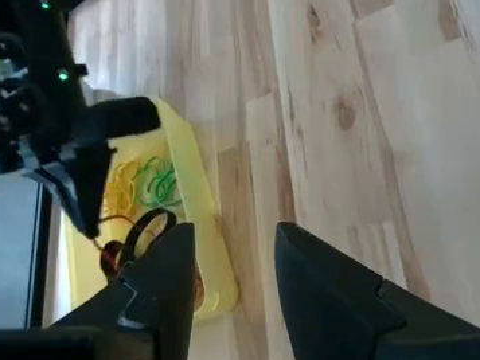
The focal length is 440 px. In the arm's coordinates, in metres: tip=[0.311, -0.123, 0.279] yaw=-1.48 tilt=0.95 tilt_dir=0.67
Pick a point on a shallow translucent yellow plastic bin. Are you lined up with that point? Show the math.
Shallow translucent yellow plastic bin: pixel (192, 182)
Spot straight below the gripper: (458, 317)
Error right in the image ≈ -0.221 m
Error up in the image ≈ 0.150 m
Image right, in the arm's axes = (cos(yaw), sin(yaw)) = (cos(-1.48), sin(-1.48)) = (0.091, -0.996)
Image up, in the arm's axes = (-sin(yaw), cos(yaw)) = (0.996, 0.091)
Move = error right · image right + error up · image up = -0.221 · (0.091, -0.996) + 0.150 · (0.996, 0.091) = (0.129, 0.234) m
Target = tip + move = (0.311, -0.123) + (0.129, 0.234) = (0.440, 0.111) m
Length of the move = √(0.129² + 0.234²) = 0.267 m
Lined up (within 0.02 m)? 0.267 ≥ 0.02, so no
